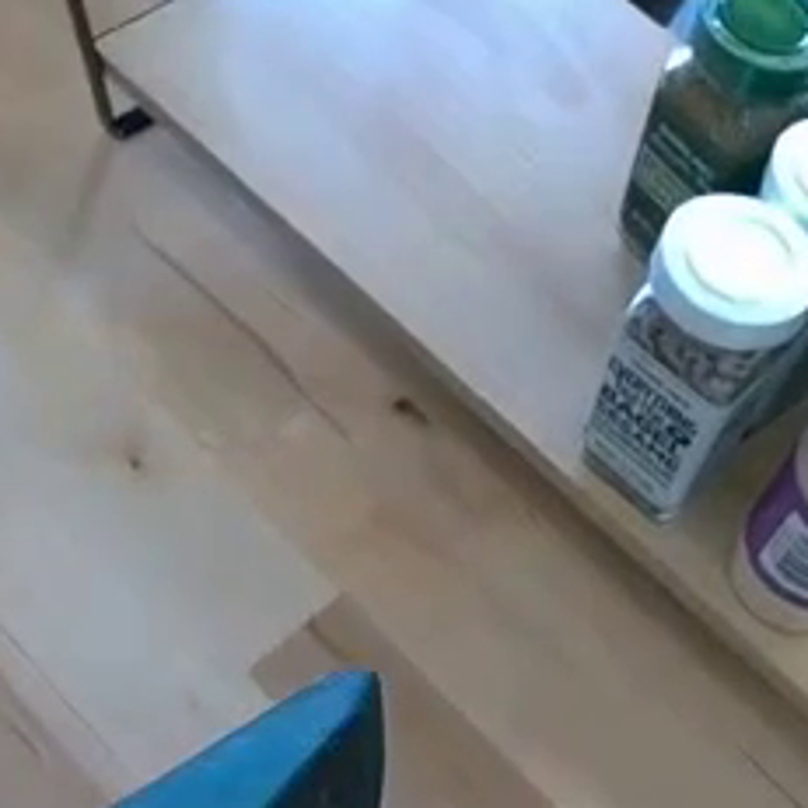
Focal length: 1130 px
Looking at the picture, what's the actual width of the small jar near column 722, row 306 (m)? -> 0.042m.
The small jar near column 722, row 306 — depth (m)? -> 0.296m.
